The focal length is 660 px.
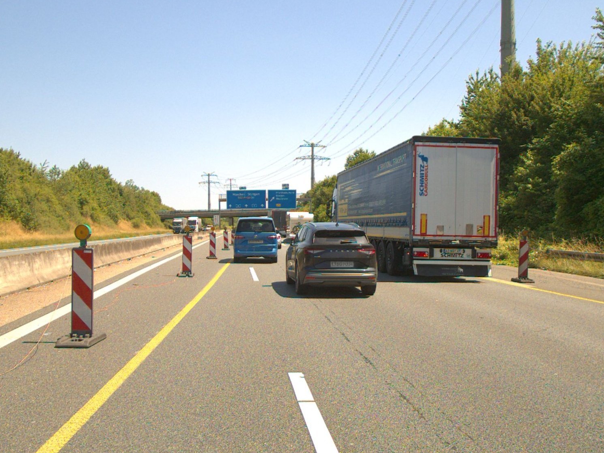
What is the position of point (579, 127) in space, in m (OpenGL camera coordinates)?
(14.72, 5.01, -35.02)

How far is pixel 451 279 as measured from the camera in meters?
19.5

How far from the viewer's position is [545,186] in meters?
35.7

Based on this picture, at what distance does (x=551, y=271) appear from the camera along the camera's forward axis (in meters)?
24.0

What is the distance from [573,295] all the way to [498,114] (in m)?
33.6

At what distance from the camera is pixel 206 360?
24.0 feet

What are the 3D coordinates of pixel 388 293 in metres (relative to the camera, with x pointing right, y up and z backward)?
(2.00, -1.48, -15.27)

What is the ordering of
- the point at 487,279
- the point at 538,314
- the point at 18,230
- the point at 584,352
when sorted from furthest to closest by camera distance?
the point at 18,230, the point at 487,279, the point at 538,314, the point at 584,352

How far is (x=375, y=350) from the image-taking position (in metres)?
8.08

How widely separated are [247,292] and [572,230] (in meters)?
20.4

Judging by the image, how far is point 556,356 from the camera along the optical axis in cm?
792

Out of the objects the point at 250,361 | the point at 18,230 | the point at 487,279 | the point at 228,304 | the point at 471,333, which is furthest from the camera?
the point at 18,230

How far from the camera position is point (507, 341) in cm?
895

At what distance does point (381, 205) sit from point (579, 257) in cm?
759

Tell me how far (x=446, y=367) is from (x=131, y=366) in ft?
11.2

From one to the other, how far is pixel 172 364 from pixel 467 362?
3.31 m

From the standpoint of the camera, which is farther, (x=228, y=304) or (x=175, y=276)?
(x=175, y=276)

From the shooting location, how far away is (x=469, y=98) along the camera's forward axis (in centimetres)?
5785

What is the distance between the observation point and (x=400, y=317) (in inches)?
436

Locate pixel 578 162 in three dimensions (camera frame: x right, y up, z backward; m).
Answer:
(12.57, 2.79, -29.97)

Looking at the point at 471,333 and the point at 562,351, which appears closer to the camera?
the point at 562,351

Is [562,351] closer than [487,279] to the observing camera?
Yes

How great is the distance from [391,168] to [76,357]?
607 inches
